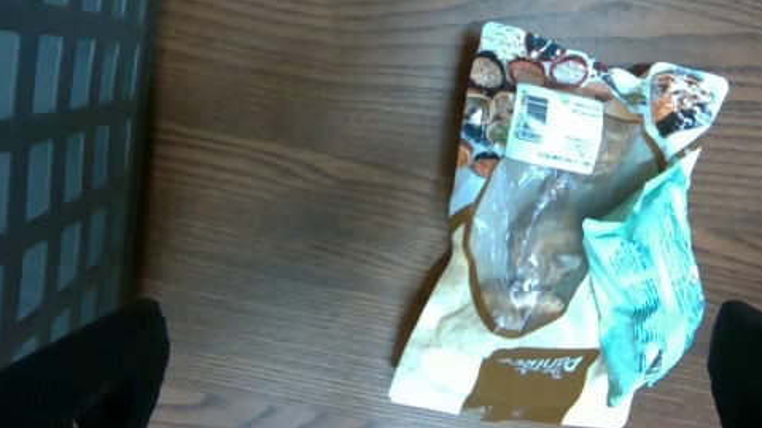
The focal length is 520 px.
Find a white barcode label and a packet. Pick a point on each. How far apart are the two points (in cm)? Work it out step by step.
White barcode label: at (554, 137), depth ≈ 27.4 cm
Packet: at (562, 317), depth ≈ 29.3 cm
Difference in the image plane ≈ 10.2 cm
Depth difference = 29.3 − 27.4 = 1.9 cm
Distance = √(difference in the image plane² + depth difference²) = √(10.2² + 1.9²) = 10.4 cm
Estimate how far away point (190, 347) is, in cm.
31.4
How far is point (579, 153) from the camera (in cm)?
27.9
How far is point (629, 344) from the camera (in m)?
0.286
